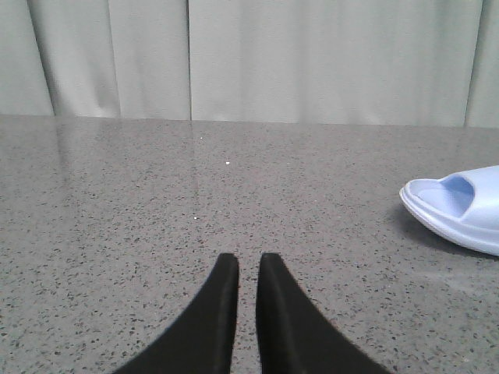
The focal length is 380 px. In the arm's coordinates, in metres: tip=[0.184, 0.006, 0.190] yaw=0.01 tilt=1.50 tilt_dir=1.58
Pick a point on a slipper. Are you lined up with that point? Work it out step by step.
Slipper: pixel (460, 210)
Spot straight below the gripper: below the image
Gap right in the image ≈ 0.162 m
Gap up in the image ≈ 0.159 m
Image right, in the arm's axes = (cos(yaw), sin(yaw)) = (cos(0.01), sin(0.01)) = (1.000, 0.010)
Image up, in the arm's axes = (-sin(yaw), cos(yaw)) = (-0.010, 1.000)
Move = gap right · image right + gap up · image up = 0.162 · (1.000, 0.010) + 0.159 · (-0.010, 1.000) = (0.160, 0.161) m
New position = tip + move = (0.184, 0.006) + (0.160, 0.161) = (0.344, 0.167) m
Length of the move = √(0.160² + 0.161²) = 0.227 m
Lined up (within 0.02 m)? 0.227 ≥ 0.02, so no
